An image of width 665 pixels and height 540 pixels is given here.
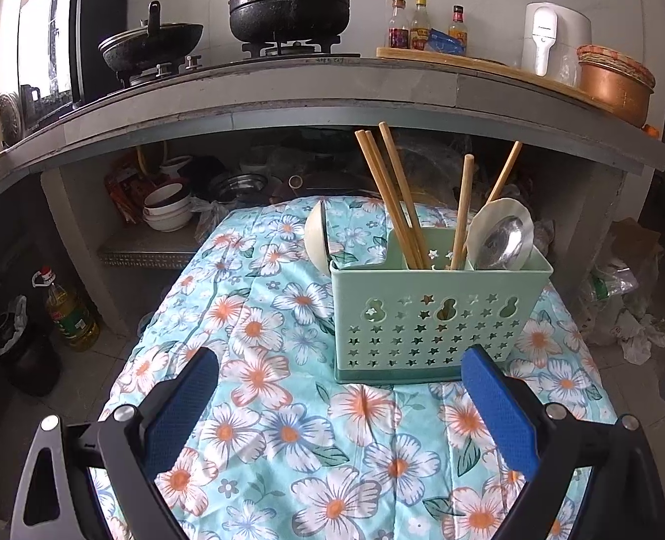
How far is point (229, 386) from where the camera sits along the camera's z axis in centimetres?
28.1

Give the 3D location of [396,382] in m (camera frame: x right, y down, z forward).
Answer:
(0.065, 0.115, 0.292)

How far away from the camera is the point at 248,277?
40.3 centimetres

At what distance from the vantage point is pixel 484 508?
0.174 meters

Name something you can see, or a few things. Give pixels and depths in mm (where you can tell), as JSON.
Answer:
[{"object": "black pot", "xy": [290, 4]}, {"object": "wok", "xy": [149, 44], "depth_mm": 487}, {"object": "floral tablecloth", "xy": [290, 437], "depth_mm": 242}, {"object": "mint-green utensil caddy", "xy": [431, 320], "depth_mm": 240}, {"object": "oil bottle", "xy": [67, 312]}, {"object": "grey counter", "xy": [290, 94], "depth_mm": 412}]

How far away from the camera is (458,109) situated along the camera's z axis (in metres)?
0.403

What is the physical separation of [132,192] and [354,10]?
929mm

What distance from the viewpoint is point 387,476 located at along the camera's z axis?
0.688ft

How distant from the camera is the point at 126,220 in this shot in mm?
847

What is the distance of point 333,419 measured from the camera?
0.259m

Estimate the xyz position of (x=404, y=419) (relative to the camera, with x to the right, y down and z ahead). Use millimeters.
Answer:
(66, 140, 256)

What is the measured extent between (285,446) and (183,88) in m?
0.535

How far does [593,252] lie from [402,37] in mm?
833

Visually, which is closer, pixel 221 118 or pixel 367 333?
pixel 367 333

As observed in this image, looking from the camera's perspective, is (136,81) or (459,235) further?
(136,81)

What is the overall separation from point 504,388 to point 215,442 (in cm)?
24.7

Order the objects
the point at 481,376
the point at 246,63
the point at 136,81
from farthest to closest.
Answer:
the point at 136,81 > the point at 246,63 > the point at 481,376

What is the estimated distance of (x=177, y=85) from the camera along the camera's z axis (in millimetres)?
400
